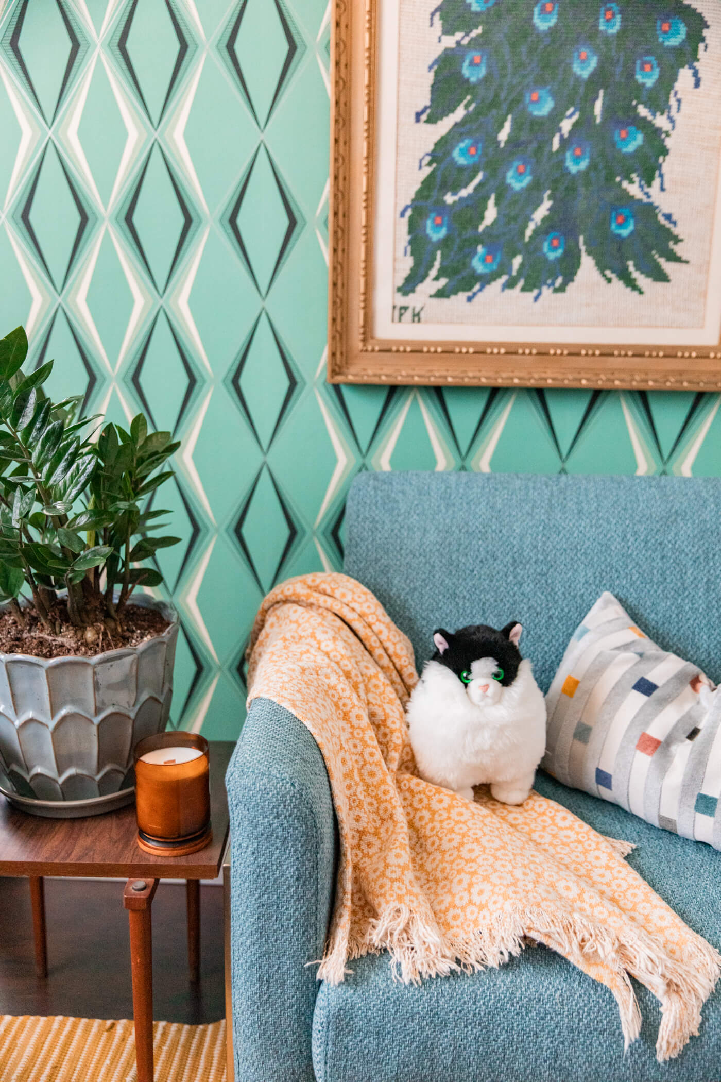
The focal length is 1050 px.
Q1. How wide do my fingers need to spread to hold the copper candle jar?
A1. 77 mm

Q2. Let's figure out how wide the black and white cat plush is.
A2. 198 mm

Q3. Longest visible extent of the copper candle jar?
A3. 129 mm

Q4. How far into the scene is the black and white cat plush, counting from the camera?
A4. 1179 mm

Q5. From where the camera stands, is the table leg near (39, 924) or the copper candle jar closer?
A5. The copper candle jar

